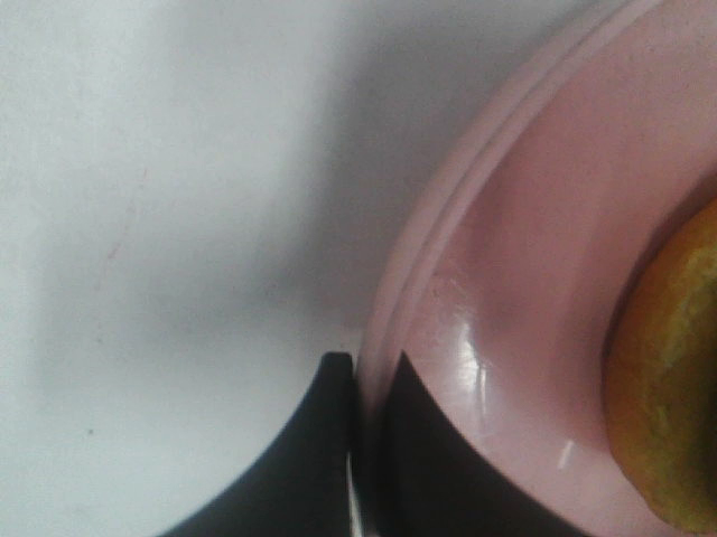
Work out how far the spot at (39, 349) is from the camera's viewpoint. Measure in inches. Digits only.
5.1
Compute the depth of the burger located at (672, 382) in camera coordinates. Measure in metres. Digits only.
0.129
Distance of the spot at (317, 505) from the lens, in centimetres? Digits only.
6.5
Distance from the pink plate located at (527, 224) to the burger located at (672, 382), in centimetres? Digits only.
5.0
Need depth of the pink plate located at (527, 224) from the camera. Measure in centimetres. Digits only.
12.2
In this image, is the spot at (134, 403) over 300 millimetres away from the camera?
No.
